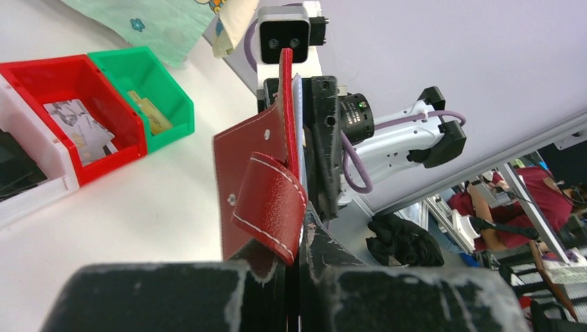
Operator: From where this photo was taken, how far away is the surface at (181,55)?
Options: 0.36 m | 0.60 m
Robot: 0.60 m
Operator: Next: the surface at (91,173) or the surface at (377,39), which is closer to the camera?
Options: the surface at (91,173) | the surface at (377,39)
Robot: the surface at (91,173)
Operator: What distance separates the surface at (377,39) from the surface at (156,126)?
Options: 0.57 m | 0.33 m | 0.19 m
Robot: 0.57 m
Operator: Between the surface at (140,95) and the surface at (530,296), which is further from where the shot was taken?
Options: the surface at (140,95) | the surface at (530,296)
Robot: the surface at (530,296)
